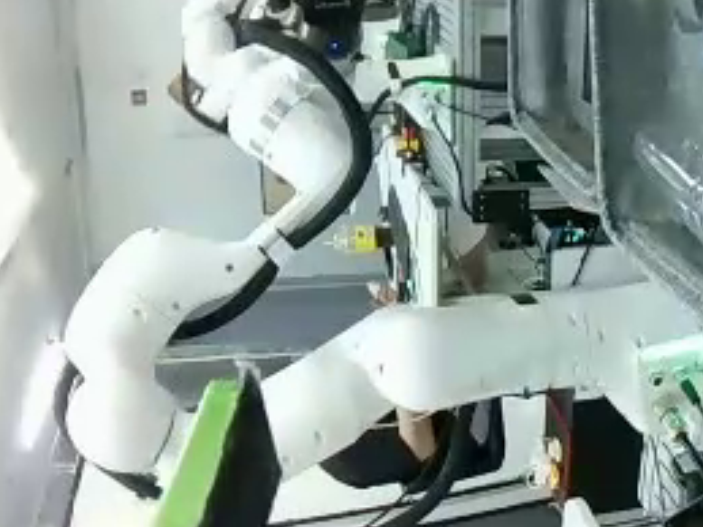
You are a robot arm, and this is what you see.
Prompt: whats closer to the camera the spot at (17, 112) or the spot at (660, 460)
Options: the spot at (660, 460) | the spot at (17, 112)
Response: the spot at (660, 460)

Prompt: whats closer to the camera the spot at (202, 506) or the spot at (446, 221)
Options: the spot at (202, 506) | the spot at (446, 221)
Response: the spot at (202, 506)

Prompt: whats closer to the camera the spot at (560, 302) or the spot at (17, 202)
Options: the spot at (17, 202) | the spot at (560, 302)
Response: the spot at (560, 302)

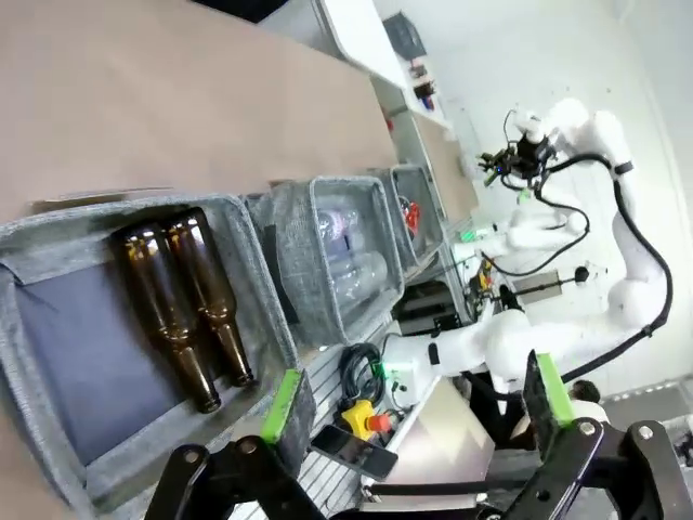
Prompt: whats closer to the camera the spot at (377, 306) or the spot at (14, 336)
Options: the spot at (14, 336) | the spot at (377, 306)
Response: the spot at (14, 336)

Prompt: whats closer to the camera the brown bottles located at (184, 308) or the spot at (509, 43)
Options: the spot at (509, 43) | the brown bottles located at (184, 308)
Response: the brown bottles located at (184, 308)

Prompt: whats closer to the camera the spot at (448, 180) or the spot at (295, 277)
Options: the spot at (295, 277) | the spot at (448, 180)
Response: the spot at (295, 277)

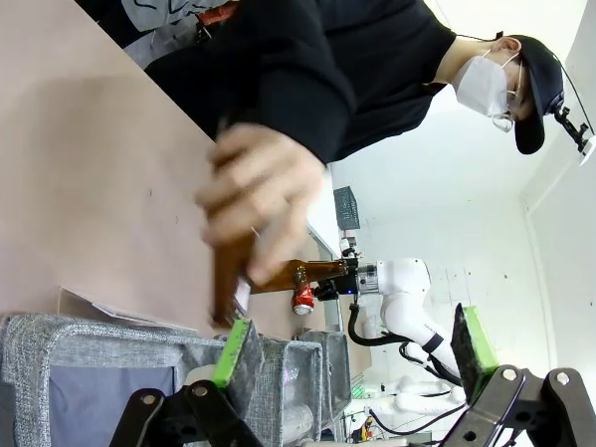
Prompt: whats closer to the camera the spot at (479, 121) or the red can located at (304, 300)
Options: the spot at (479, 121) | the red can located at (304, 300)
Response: the red can located at (304, 300)

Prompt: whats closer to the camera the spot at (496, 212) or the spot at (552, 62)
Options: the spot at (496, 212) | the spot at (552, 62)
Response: the spot at (552, 62)

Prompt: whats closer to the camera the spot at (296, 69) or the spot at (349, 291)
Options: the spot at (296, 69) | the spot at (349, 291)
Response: the spot at (296, 69)

